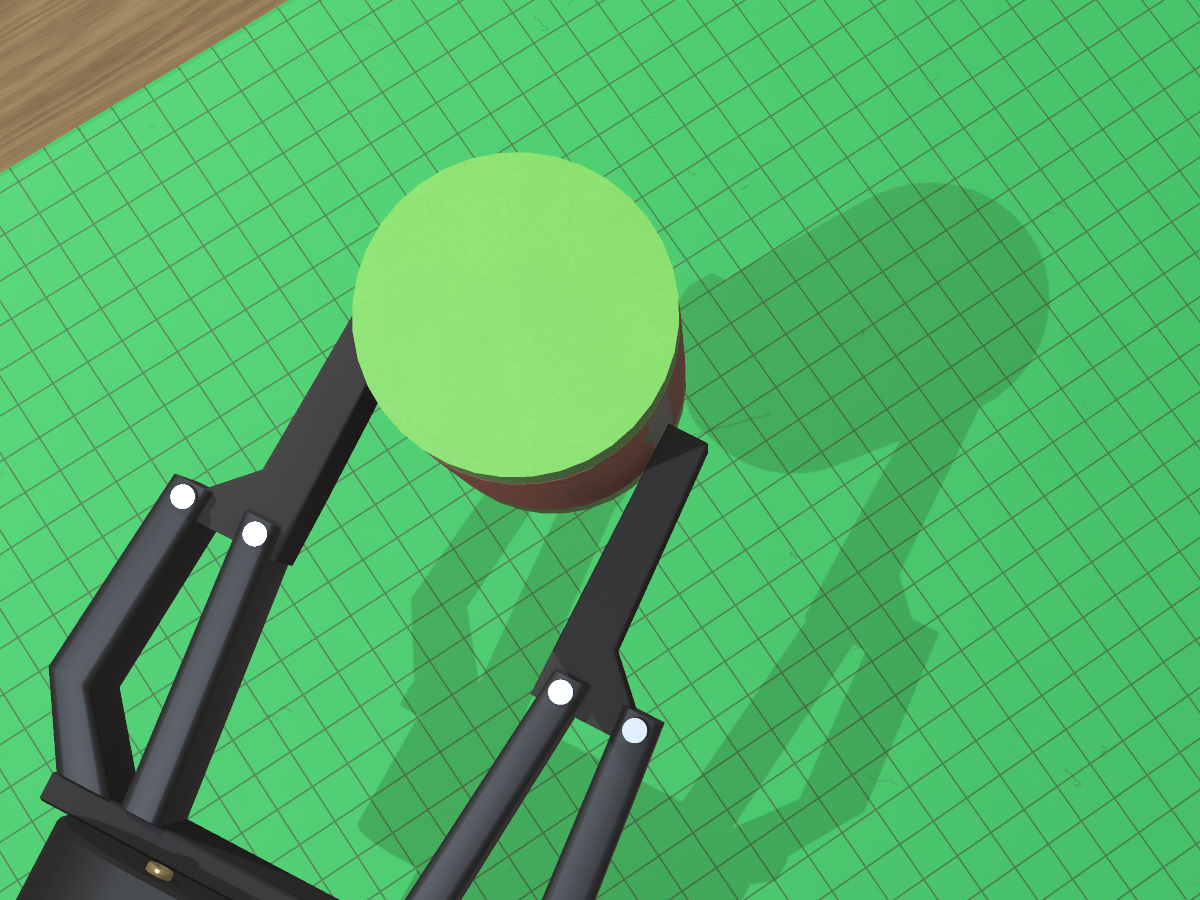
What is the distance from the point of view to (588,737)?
67.1 cm

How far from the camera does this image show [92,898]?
1.443 feet

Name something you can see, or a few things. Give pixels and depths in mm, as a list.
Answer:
- bottle (524,330): 404 mm

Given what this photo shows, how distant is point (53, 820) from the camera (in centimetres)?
66.1

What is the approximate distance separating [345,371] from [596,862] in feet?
0.330

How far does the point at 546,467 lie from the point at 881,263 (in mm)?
318

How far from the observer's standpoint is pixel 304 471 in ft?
1.521

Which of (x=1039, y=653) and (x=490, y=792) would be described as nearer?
(x=490, y=792)

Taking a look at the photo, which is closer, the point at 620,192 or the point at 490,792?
the point at 620,192

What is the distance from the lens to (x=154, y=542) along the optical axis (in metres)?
0.462

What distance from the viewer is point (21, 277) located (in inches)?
27.33

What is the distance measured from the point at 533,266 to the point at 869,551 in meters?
0.298

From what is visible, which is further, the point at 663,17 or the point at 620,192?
the point at 663,17

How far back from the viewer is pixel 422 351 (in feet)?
1.327

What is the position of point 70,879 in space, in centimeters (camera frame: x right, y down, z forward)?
(-9.3, 7.5, 44.2)

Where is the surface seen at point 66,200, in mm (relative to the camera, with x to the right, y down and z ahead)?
(-148, -69, 700)

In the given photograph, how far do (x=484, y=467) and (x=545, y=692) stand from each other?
6.7 centimetres

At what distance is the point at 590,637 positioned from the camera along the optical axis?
0.459 metres
